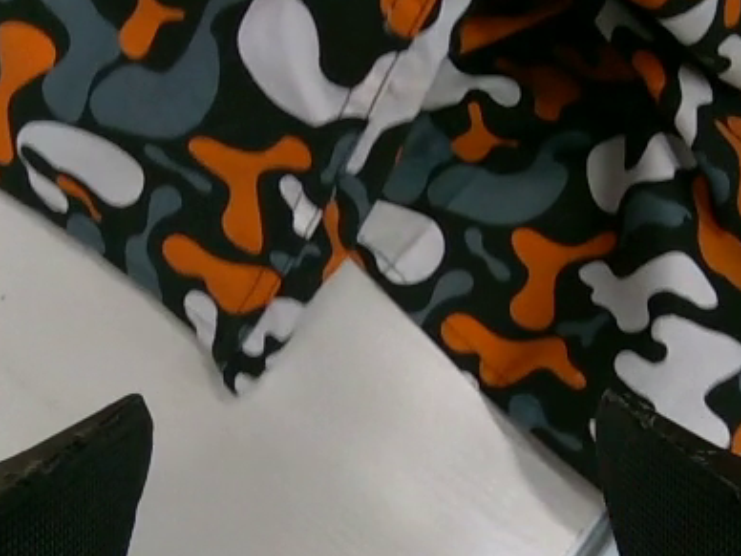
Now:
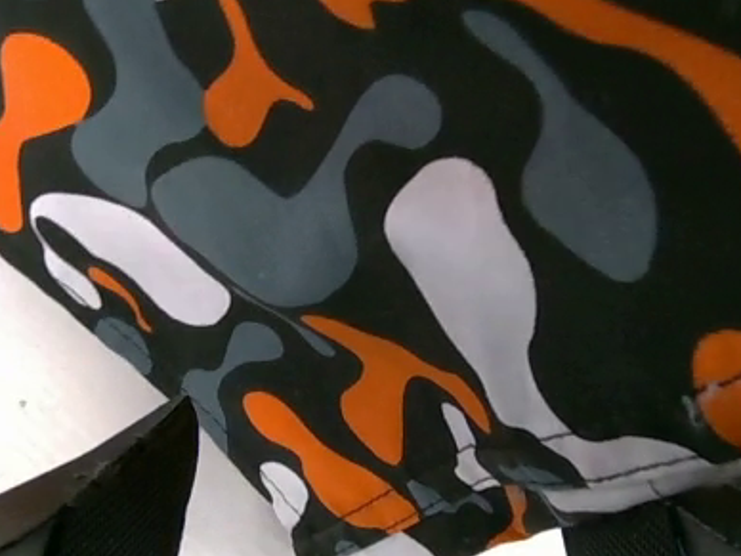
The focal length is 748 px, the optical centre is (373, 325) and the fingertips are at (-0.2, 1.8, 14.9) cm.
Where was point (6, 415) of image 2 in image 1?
out of view
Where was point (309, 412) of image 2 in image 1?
[205, 238]
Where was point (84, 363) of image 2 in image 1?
[56, 257]
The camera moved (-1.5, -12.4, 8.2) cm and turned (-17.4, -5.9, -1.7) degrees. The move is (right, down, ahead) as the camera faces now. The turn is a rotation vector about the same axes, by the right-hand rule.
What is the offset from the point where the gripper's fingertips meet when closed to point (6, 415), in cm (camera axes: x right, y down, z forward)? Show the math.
Match in image 1: out of view, so can't triangulate
Estimated depth: about 21.0 cm
Right of the camera = (x - centre x) * depth / focal length = (6 - 373) * 21.0 / 748 = -10.3 cm
Down from the camera = (y - centre y) * depth / focal length = (415 - 325) * 21.0 / 748 = 2.5 cm
From the fingertips = (right, down, depth) - fingertips = (-10.3, 2.5, 21.0) - (-0.2, 1.8, 14.9) = (-10.1, 0.7, 6.1) cm
Between the fingers? no
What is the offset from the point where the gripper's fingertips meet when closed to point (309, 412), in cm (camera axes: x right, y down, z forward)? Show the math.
Match in image 1: (205, 238)
Lens distortion: small
Without the rotation = (205, 238) rotated by (17.4, 5.9, 1.7) degrees = (280, -9)
Parallax in y = -9 - 412 = -421 px
Pixels from centre = -9 - 325 = -334 px
Depth = (focal length * move down - pixels from centre * move ahead) / parallax = (748 * (-12.4) - (-334) * 8.2) / (-421) = (-9275.2 - (-2738.8)) / (-421) = -6536.4 / (-421) = 15.5 cm
Right of the camera = (x - centre x) * depth / focal length = (309 - 373) * 15.5 / 748 = -1.3 cm
Down from the camera = (y - centre y) * depth / focal length = (412 - 325) * 15.5 / 748 = 1.8 cm
From the fingertips = (right, down, depth) - fingertips = (-1.3, 1.8, 15.5) - (-0.2, 1.8, 14.9) = (-1.1, 0.0, 0.6) cm
Between the fingers? yes
